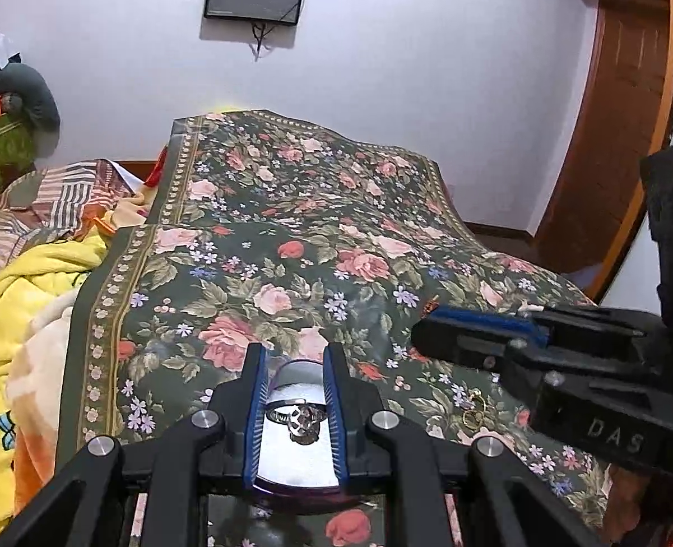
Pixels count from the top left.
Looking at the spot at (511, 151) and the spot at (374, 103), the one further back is the spot at (511, 151).
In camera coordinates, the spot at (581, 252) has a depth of 1.76 metres.
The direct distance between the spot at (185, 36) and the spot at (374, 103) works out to 0.94 metres.
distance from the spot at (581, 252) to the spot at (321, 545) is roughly 2.25 metres
